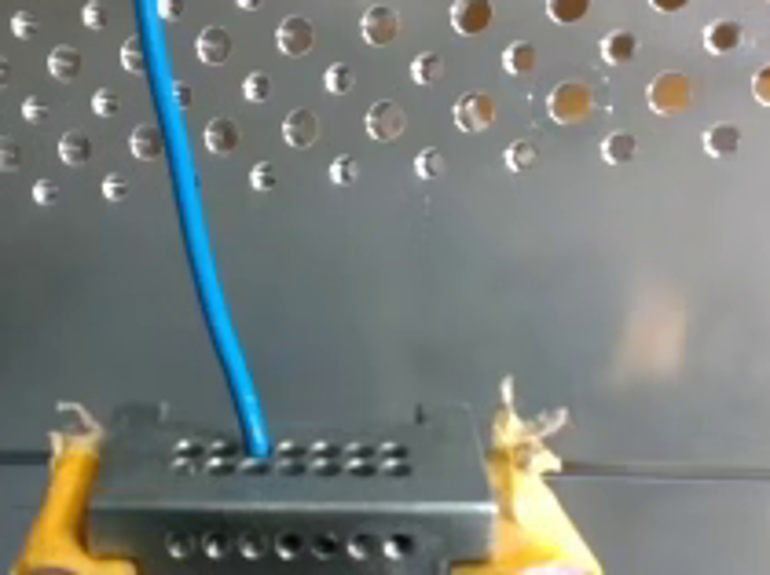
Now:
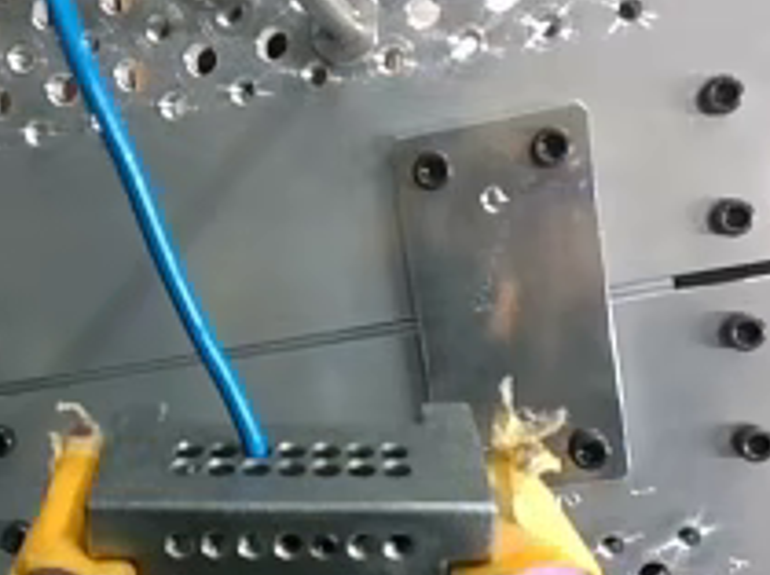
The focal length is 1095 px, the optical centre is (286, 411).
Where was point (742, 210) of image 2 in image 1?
out of view
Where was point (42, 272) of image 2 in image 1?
out of view
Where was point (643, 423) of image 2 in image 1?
out of view
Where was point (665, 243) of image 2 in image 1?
out of view
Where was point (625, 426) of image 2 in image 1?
out of view
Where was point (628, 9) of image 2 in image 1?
out of view
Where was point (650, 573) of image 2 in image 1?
out of view
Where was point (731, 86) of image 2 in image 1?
out of view
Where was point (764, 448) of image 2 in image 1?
out of view
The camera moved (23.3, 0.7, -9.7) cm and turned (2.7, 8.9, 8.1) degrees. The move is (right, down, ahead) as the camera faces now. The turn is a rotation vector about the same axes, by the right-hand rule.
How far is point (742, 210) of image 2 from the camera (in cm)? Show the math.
In image 1: out of view, so can't triangulate
Estimated depth ≈ 28.4 cm
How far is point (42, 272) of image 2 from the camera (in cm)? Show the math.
In image 1: out of view, so can't triangulate
Estimated depth ≈ 32.0 cm
